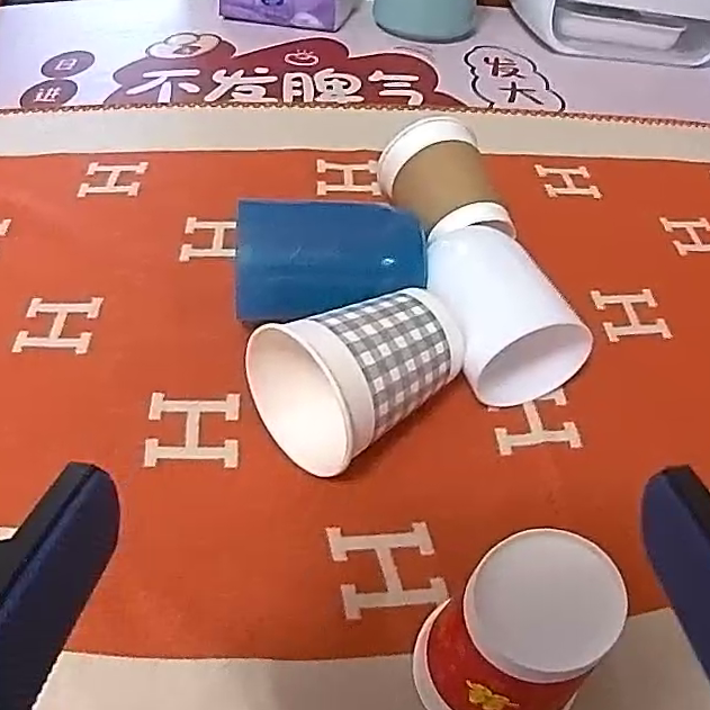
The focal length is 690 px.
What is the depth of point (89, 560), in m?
0.099
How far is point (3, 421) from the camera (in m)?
0.313
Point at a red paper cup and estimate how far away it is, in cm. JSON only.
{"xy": [520, 644], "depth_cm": 19.0}
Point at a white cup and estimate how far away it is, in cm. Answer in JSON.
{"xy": [514, 312], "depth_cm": 33.2}
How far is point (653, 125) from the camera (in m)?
0.630
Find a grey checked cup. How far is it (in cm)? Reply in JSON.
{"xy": [351, 379], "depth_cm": 28.3}
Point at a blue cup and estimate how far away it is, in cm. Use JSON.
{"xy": [329, 261], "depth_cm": 35.5}
